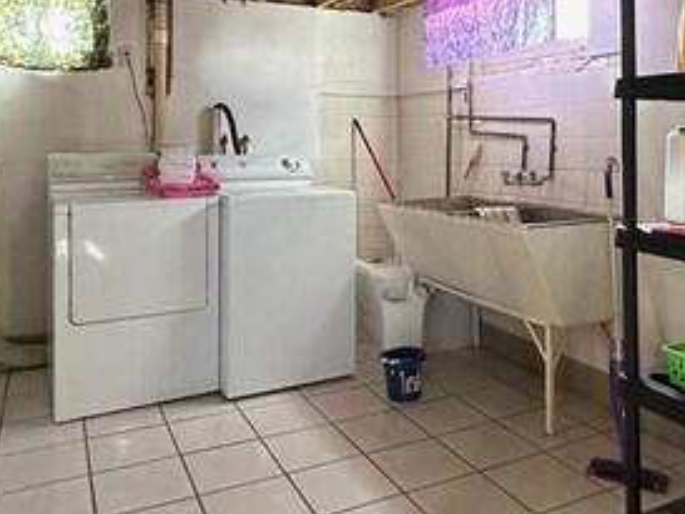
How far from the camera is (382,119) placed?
4363 mm

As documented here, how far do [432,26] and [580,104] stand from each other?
3.53ft

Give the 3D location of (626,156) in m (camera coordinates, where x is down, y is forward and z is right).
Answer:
(-0.32, 1.84, 0.87)

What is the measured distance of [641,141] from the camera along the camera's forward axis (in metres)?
2.45

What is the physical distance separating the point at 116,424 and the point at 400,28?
295cm

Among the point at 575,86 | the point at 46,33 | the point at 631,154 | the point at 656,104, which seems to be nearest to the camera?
the point at 631,154

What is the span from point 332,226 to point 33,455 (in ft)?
5.02

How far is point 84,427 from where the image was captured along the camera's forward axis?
2948mm

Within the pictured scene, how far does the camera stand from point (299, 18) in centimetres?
402

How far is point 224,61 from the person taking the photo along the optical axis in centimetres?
389

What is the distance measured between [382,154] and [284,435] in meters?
2.21

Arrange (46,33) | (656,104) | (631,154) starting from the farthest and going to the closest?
(46,33) > (656,104) > (631,154)

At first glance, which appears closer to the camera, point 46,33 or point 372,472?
point 372,472

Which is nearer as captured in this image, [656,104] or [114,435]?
[656,104]

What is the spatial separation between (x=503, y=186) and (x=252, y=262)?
139cm

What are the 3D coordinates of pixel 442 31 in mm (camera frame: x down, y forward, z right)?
(-1300, 3356, 579)

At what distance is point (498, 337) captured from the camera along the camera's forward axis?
3648 mm

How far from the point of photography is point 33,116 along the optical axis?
11.6 ft

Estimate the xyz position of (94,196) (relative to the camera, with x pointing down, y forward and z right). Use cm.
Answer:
(-32, 303, -115)

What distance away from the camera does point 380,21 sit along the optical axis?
4.21 m

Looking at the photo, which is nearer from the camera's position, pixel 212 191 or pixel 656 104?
pixel 656 104

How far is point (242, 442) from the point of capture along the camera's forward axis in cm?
278

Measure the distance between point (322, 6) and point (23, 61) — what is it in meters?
1.86
